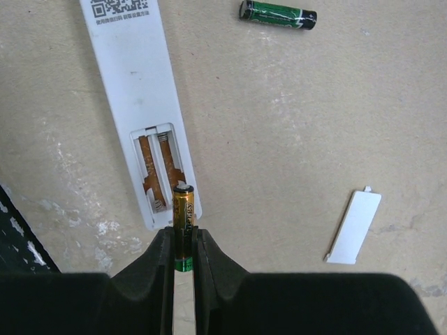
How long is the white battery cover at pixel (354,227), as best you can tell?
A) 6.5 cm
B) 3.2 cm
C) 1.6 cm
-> A) 6.5 cm
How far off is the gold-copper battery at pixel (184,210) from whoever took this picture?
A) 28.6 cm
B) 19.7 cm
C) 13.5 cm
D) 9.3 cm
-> C) 13.5 cm
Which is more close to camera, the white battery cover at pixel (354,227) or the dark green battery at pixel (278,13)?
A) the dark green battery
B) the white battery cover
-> A) the dark green battery
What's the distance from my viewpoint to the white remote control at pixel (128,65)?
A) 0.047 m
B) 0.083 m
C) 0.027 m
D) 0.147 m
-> D) 0.147 m
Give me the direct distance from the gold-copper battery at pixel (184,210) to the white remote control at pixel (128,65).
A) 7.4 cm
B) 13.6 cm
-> A) 7.4 cm
